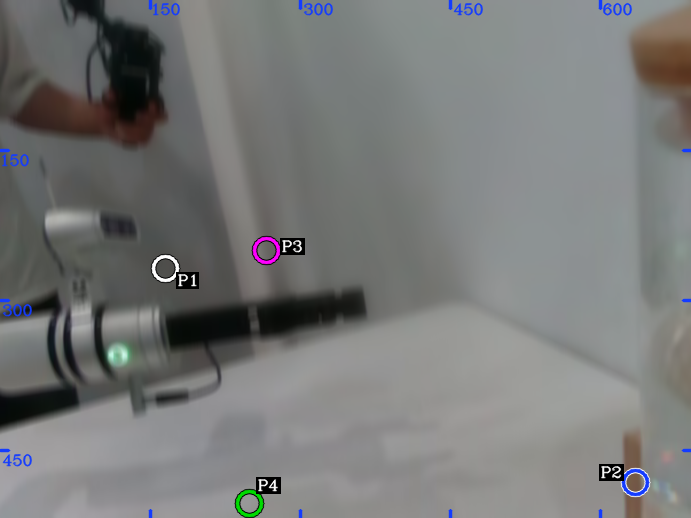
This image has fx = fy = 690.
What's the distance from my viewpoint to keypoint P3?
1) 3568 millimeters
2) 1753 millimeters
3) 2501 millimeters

2

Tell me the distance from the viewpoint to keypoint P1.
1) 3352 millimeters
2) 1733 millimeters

2

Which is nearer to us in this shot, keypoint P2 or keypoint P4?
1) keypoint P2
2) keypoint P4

1

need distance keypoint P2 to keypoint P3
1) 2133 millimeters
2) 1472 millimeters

2

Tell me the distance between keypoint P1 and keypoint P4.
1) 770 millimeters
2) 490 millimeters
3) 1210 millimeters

3

